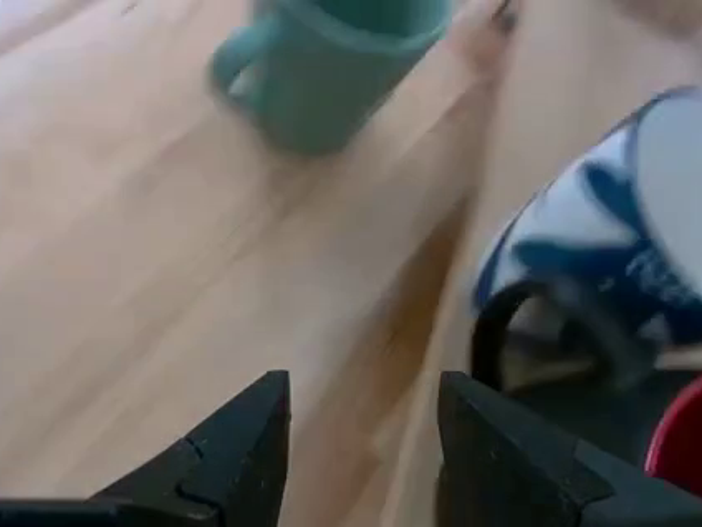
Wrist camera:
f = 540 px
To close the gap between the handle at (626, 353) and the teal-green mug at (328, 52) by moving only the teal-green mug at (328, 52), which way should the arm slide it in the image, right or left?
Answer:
right
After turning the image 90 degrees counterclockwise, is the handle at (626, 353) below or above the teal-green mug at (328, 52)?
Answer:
above
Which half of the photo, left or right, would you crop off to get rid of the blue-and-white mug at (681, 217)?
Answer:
right
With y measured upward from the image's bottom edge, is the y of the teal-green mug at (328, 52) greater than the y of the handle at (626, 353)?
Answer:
yes
